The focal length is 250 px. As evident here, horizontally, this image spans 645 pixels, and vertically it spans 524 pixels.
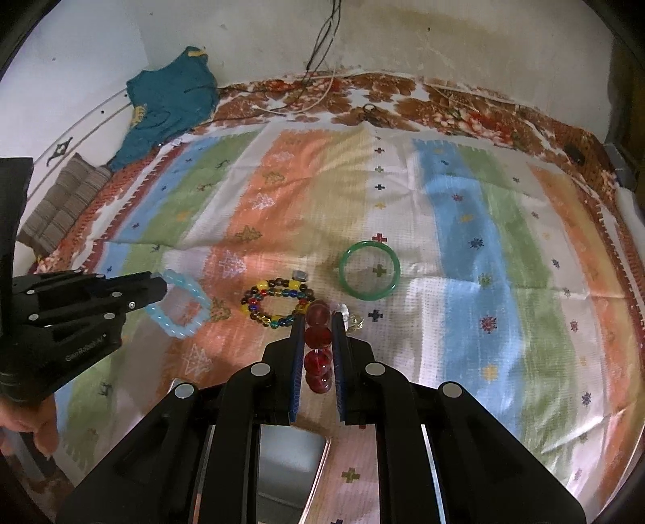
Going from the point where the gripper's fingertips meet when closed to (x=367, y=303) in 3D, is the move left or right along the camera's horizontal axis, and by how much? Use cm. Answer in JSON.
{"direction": "right", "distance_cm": 5.1}

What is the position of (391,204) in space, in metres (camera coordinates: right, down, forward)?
(0.106, -0.091, 0.363)

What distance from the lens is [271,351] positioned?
9.0 cm

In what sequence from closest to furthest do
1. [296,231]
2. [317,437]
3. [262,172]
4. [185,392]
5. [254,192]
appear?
[185,392]
[317,437]
[296,231]
[254,192]
[262,172]

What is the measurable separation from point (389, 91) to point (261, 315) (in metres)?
0.748

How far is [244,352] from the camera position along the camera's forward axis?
0.253 metres

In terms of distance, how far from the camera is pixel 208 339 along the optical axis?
259mm

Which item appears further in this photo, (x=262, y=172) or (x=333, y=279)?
(x=262, y=172)

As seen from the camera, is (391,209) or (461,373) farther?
(391,209)

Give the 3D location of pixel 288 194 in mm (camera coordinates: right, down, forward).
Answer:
(-55, -114, 399)

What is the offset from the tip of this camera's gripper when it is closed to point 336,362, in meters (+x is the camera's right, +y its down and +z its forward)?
(0.004, 0.000, -0.042)

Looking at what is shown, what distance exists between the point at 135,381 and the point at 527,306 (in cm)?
51.5

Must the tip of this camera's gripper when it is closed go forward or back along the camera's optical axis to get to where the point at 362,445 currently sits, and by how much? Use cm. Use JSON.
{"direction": "forward", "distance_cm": 5.3}

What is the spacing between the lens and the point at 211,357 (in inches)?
9.79

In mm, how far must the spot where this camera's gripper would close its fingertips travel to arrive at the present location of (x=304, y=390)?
134

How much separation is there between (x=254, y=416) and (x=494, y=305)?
300 millimetres

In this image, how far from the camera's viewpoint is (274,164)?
17.82 inches

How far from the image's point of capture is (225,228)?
0.367 metres

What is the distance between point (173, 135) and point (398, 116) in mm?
704

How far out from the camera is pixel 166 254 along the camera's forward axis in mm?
324

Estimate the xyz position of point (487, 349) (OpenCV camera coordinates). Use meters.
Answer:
(0.187, 0.097, 0.223)

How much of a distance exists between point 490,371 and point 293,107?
30.17 inches

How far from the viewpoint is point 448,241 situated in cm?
31.4

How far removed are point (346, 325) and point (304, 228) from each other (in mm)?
154

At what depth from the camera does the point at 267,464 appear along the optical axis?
176mm

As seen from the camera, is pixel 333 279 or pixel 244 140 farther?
pixel 244 140

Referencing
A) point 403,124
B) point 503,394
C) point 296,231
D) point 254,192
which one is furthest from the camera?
point 403,124
